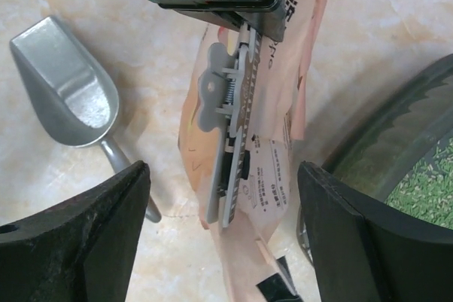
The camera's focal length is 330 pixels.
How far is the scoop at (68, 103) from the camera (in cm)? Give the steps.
Actual size ≈ 7.8 cm
Opposite edges: (41, 121), (109, 77)
Apparent size = √((109 - 41)² + (121 - 77)²) = 81 px
Distance from the camera = focal length × actual size / apparent size = 330 × 7.8 / 81 = 31.8 cm
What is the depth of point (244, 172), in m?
0.202
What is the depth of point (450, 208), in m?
0.338
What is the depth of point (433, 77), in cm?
28.5
